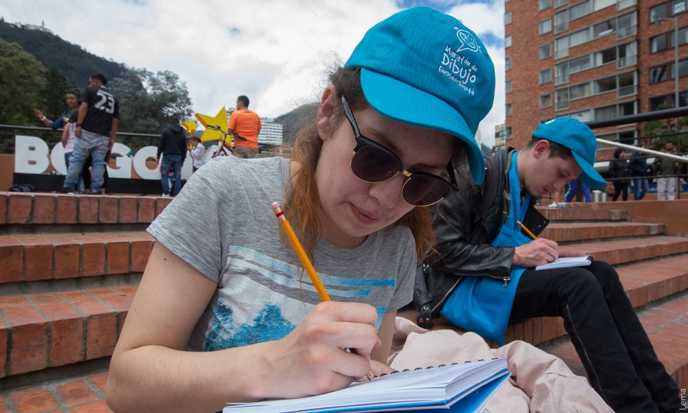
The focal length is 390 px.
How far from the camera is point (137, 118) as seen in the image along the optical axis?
42406 mm

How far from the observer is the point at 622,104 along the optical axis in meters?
34.8

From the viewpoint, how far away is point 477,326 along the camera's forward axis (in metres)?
2.19

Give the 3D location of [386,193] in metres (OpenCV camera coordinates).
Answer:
(0.11, -0.03, 0.98)

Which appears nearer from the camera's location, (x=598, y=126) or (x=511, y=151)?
(x=511, y=151)

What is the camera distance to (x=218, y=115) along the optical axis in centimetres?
1139

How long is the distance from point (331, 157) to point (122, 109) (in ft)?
160

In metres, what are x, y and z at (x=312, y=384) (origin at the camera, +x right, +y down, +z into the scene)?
(-0.05, 0.29, 0.65)

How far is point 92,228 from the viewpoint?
10.1 ft

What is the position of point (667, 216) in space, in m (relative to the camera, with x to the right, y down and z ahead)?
(5.52, 0.17, 6.75)

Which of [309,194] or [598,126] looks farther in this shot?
[598,126]

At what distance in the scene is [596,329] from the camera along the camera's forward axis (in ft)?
6.28

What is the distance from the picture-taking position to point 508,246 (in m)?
2.30

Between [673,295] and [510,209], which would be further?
[673,295]

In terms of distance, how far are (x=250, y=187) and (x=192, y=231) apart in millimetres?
200

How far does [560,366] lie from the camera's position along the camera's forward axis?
5.74 ft

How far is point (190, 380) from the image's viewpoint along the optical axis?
70 cm

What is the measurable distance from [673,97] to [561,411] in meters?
40.5

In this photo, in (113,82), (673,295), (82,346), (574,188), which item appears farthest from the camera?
(113,82)

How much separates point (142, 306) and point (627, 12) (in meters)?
45.3

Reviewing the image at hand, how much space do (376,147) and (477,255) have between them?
1496 mm

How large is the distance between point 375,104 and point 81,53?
75.0 m

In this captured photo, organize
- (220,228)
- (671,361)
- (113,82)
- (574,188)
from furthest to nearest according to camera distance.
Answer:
(113,82)
(574,188)
(671,361)
(220,228)
